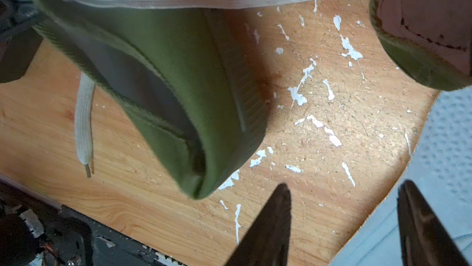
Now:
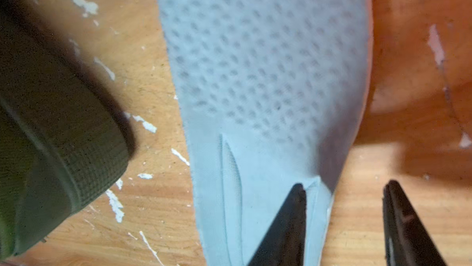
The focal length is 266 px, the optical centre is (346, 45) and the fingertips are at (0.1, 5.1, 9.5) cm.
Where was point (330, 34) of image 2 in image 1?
out of view
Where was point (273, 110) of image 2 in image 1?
[470, 181]
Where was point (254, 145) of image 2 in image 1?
[440, 194]
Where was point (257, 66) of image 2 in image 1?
out of view
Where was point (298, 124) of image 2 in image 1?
out of view
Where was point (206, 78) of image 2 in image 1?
[437, 145]
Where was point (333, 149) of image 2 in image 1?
out of view
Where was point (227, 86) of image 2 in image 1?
[447, 155]
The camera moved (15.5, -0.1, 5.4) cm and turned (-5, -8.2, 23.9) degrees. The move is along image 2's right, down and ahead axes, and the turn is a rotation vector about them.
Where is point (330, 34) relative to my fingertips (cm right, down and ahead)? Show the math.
Match in image 1: out of view, so can't triangulate
Depth ≈ 8.6 cm
Right of the camera = (x - centre x) × depth / focal length = (330 - 346) × 8.6 / 266 = -0.5 cm
Down from the camera = (y - centre y) × depth / focal length = (34 - 45) × 8.6 / 266 = -0.4 cm
From the fingertips = (right, down, depth) - fingertips = (-0.5, -0.4, 8.6) - (0.1, 5.1, 9.5) = (-0.6, -5.5, -0.9) cm
Between the fingers? no
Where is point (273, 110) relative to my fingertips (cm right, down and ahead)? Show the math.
Match in image 1: (470, 181)
Lens distortion: small
Corrected for the turn = (470, 181) rotated by (5, 8.2, -23.9) degrees = (558, 92)
Parallax in x = 558 - 273 = 285 px
Pixels from centre = 558 - 346 = 212 px
Depth = (focal length × move right - pixels from centre × move ahead) / parallax = (266 × 15.5 - 212 × 5.4) / 285 = (4123 - 1144.8) / 285 = 2978.2 / 285 = 10.4 cm
Right of the camera ≈ -2.9 cm
Down from the camera ≈ 2.4 cm
From the fingertips = (right, down, depth) - fingertips = (-2.9, 2.4, 10.4) - (0.1, 5.1, 9.5) = (-3.0, -2.7, 0.9) cm
Between the fingers? no
